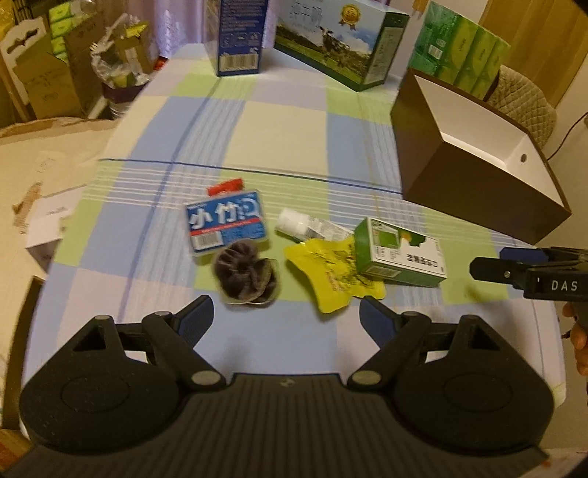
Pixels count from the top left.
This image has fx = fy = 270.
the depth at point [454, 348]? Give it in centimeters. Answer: 6.6 centimeters
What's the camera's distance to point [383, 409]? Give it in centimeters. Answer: 4.9 centimeters
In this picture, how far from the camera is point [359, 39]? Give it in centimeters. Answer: 44.0 centimeters
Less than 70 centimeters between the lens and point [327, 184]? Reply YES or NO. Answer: YES
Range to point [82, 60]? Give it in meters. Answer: 0.663 meters
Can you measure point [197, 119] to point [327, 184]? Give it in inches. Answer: 9.4 inches
